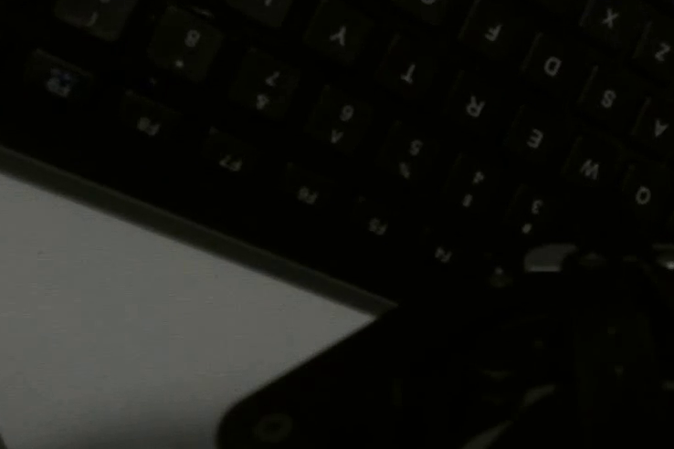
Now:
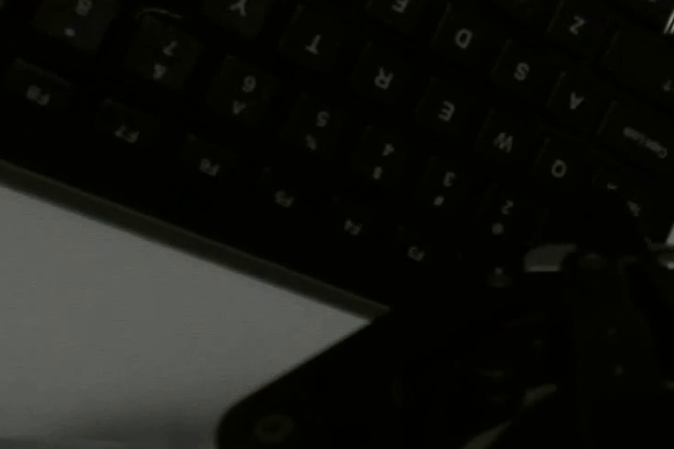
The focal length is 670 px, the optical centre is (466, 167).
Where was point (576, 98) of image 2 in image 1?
[661, 125]
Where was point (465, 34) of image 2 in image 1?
[554, 62]
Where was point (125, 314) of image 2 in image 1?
[213, 337]
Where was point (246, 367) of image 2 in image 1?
hidden
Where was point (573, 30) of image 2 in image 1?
[658, 57]
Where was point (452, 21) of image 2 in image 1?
[541, 49]
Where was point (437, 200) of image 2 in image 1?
[523, 226]
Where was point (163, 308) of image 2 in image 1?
[248, 332]
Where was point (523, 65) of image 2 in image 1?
[610, 92]
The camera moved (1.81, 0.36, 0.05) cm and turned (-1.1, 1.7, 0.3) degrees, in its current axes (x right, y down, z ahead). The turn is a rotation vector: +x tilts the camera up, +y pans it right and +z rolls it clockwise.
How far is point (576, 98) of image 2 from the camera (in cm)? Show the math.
In image 1: (661, 125)
Lens distortion: small
Corrected for the turn = (661, 125) rotated by (1.1, -1.7, -0.3) degrees = (640, 112)
Disparity in x = 640 - 576 = 64 px
Pixels from centre = 640 - 466 = 174 px
Depth = (focal length * move right - pixels from centre * move ahead) / disparity = (670 * 1.81 - 174 * 0.05) / 64 = (1212.7 - 8.7) / 64 = 1204 / 64 = 18.8 cm
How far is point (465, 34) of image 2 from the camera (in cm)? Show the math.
In image 1: (554, 62)
Lens distortion: small
Corrected for the turn = (554, 62) rotated by (1.1, -1.7, -0.3) degrees = (534, 49)
Disparity in x = 534 - 465 = 69 px
Pixels from centre = 534 - 466 = 68 px
Depth = (focal length * move right - pixels from centre * move ahead) / disparity = (670 * 1.81 - 68 * 0.05) / 69 = (1212.7 - 3.4) / 69 = 1209.3 / 69 = 17.5 cm
